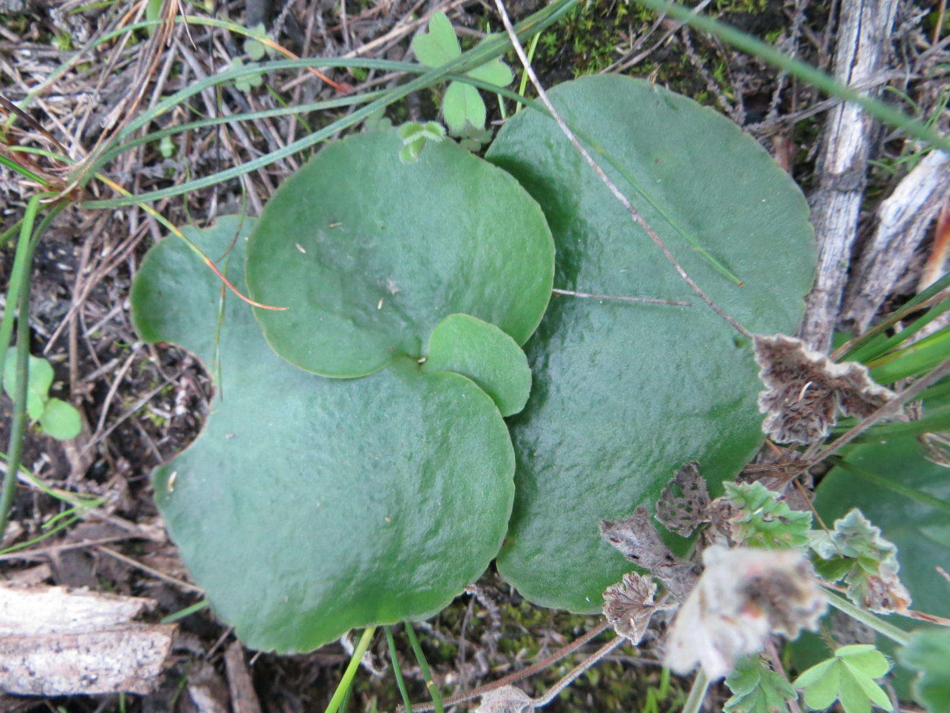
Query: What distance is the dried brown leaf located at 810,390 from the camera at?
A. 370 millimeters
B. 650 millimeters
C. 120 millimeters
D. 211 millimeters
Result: C.
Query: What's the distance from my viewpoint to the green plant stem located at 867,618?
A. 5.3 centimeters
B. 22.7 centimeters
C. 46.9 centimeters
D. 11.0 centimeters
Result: D.
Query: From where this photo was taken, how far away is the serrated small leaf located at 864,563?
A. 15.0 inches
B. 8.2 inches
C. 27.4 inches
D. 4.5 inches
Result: D.
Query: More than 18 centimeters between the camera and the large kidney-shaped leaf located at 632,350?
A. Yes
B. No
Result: B.
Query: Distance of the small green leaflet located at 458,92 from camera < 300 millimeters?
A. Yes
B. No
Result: A.
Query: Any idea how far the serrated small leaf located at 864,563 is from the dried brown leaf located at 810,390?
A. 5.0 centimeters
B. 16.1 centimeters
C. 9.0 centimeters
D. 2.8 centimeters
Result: D.
